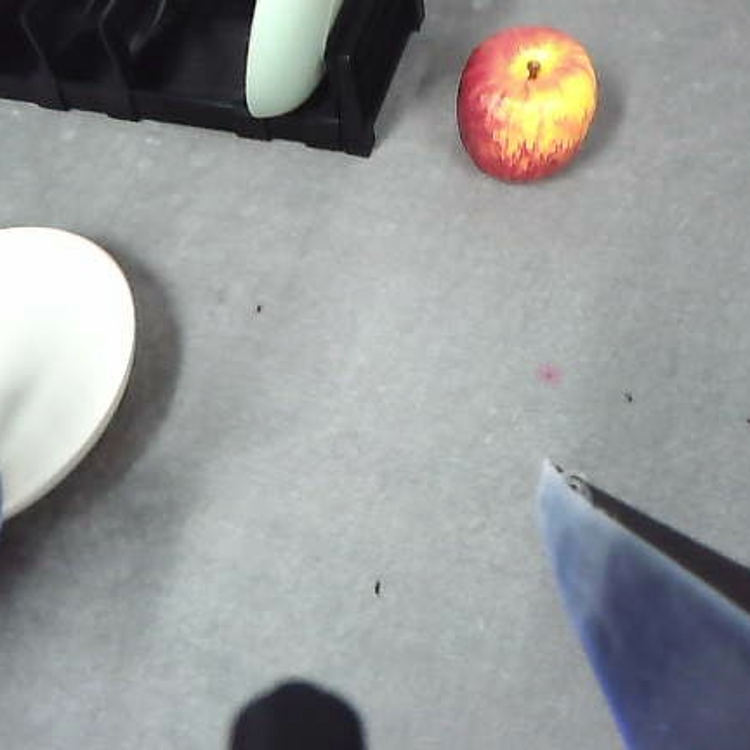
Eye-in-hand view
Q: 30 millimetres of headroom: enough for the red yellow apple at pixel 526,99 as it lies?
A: no
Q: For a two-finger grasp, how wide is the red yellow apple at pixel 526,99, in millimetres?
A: 68
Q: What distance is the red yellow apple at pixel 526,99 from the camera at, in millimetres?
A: 386
